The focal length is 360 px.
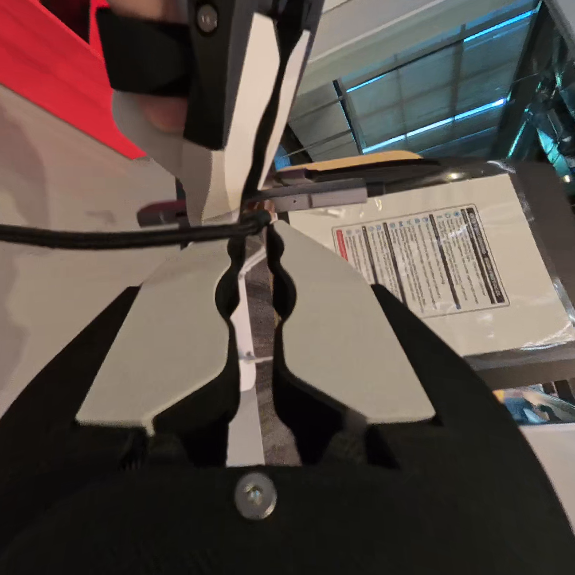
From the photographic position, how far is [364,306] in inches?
3.62

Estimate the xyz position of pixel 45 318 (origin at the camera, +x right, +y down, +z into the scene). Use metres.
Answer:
(-0.202, 0.024, 0.287)

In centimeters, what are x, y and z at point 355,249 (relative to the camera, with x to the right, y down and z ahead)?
(8.2, -5.1, 44.9)

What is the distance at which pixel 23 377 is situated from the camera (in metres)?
0.264

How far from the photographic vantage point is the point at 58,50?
0.800ft

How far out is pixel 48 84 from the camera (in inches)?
10.92

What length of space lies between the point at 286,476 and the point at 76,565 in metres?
0.028

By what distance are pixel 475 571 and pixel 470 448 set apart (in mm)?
19

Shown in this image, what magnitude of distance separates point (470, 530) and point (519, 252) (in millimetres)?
464

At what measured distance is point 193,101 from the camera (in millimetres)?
104

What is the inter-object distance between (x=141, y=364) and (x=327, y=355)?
0.039 metres

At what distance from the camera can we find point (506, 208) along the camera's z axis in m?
0.450

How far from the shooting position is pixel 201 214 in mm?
135

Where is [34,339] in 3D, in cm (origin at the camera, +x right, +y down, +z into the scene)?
(-20.3, 4.0, 27.6)

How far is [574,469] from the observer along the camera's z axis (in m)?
3.353

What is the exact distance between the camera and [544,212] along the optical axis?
0.505m
